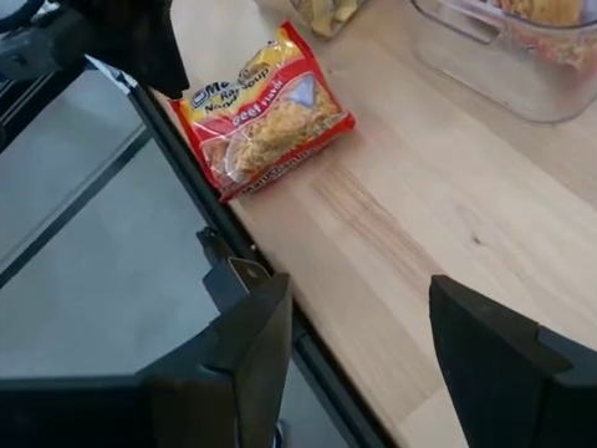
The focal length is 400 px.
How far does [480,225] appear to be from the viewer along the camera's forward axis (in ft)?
0.88

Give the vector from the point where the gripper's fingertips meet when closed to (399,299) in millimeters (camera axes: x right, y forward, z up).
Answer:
(52, 172, -34)

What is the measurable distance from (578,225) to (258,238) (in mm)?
237

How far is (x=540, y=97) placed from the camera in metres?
0.27

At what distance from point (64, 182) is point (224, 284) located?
6.515 feet

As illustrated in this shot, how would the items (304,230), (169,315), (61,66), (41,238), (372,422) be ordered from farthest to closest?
(41,238), (169,315), (304,230), (372,422), (61,66)

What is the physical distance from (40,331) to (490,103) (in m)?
1.95

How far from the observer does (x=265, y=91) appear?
32.0 centimetres

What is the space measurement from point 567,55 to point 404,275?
18.3 centimetres

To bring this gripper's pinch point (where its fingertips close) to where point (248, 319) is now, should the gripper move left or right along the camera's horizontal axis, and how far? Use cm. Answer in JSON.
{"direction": "left", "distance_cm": 2.9}

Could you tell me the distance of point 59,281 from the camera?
177.6cm

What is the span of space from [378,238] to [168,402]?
0.891 ft

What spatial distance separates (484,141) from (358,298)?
0.478 ft

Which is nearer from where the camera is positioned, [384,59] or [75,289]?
[384,59]

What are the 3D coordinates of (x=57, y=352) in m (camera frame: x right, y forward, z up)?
(-0.938, 1.655, -0.504)

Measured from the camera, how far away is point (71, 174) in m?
1.95

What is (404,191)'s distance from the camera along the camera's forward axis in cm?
30.0

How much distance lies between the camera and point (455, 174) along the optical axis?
28.6cm

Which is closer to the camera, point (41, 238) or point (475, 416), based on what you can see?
point (475, 416)

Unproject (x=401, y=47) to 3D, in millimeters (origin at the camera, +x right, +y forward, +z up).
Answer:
(87, 337, 149)

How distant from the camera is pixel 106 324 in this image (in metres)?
1.58

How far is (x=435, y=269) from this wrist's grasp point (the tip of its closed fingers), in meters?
0.18

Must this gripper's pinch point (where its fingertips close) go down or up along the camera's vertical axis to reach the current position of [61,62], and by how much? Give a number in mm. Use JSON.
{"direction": "up", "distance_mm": 111}

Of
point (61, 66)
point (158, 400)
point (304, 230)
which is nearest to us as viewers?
point (158, 400)

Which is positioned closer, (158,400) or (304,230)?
(158,400)

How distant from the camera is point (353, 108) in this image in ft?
1.12

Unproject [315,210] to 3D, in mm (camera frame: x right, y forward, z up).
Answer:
(14, 331, 11)
